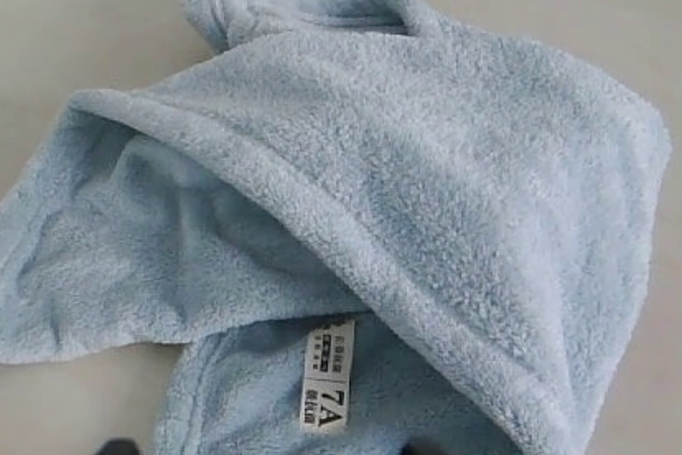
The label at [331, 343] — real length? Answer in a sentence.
At full length, the label at [331, 343] measures close to 4.9 cm.

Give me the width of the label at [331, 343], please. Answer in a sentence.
The true width of the label at [331, 343] is 2.1 cm.

